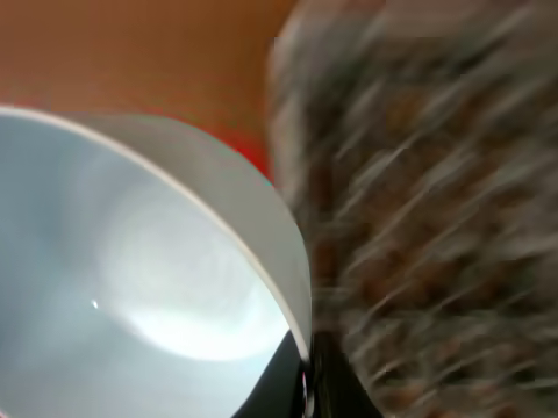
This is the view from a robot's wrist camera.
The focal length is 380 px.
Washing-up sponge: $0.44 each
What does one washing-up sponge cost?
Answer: $0.44
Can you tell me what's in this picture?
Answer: A pale, rounded bowl is seen up close by dark gripper tips, with a blurry grey lattice-like object beside it and an orange-brown surface behind.
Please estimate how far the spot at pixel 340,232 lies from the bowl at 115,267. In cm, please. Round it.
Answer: 21 cm.
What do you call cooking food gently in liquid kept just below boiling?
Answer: Simmering
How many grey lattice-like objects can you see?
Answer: There is one.
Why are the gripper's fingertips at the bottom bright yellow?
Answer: They aren't yellow; they're black.
